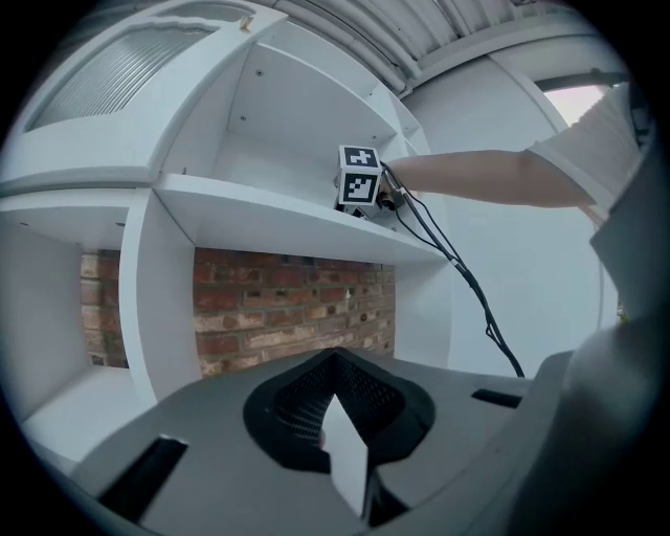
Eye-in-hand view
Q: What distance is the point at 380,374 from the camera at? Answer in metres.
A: Its depth is about 0.07 metres.
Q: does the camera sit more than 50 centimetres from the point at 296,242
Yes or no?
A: No
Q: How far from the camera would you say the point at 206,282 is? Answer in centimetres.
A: Close to 33 centimetres.
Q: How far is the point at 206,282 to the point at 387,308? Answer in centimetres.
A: The distance is about 76 centimetres.
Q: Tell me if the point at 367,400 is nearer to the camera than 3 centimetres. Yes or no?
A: No
